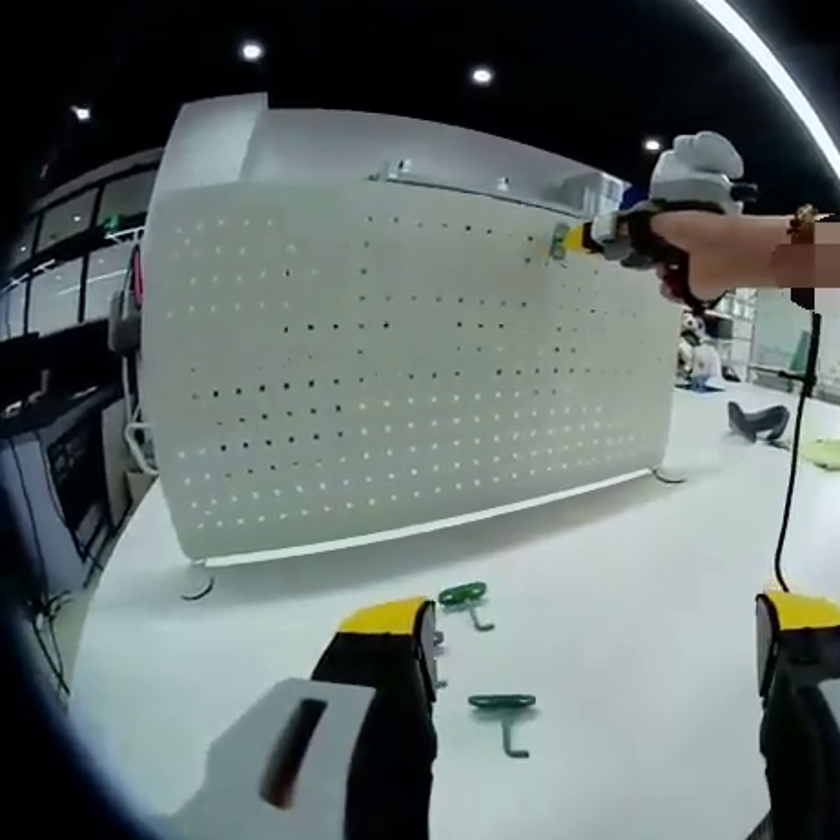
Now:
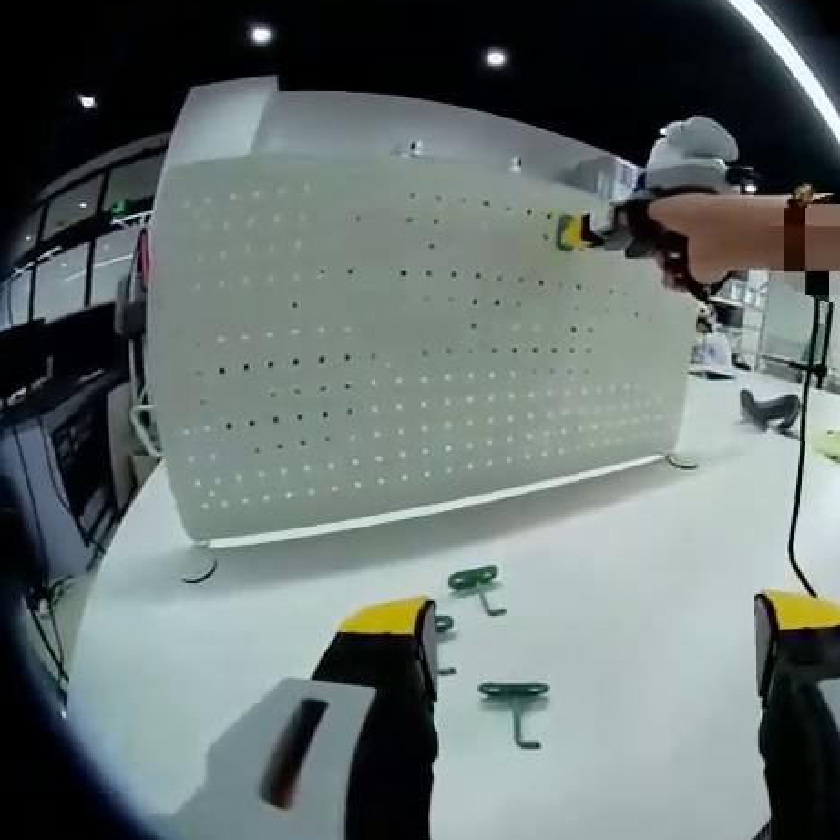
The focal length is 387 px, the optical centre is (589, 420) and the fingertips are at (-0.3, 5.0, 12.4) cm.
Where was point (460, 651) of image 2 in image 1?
[449, 665]
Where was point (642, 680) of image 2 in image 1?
[630, 691]
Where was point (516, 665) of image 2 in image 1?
[504, 678]
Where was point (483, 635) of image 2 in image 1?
[473, 649]
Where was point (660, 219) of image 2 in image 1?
[662, 233]
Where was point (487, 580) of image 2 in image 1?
[476, 596]
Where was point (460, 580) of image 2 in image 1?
[449, 596]
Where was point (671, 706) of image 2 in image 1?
[660, 715]
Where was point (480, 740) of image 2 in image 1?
[470, 751]
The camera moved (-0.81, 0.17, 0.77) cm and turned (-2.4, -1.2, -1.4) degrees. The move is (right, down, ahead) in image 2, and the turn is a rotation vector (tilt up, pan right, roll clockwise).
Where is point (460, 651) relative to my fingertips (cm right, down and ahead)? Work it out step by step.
In image 1: (449, 665)
Lens distortion: too large to triangulate
Depth by eye ≈ 23.1 cm
Right of the camera ≈ -9.3 cm
Down from the camera ≈ 16.6 cm
Offset = (right, down, depth) - fingertips = (-9.3, 16.6, 23.1) - (-0.3, 5.0, 12.4) = (-9.0, 11.6, 10.7) cm
Between the fingers? no
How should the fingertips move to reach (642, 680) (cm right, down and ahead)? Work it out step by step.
In image 1: (630, 691)
Lens distortion: too large to triangulate
Depth by eye ≈ 22.4 cm
Right of the camera ≈ 3.7 cm
Down from the camera ≈ 18.1 cm
Offset = (right, down, depth) - fingertips = (3.7, 18.1, 22.4) - (-0.3, 5.0, 12.4) = (4.0, 13.1, 10.0) cm
Between the fingers? no
